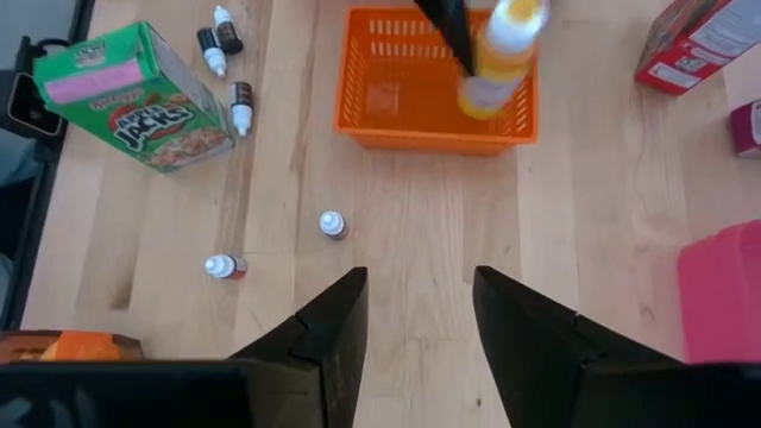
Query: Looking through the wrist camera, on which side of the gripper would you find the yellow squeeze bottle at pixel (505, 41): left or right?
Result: right
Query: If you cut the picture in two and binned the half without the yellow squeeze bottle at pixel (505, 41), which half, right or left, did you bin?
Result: left
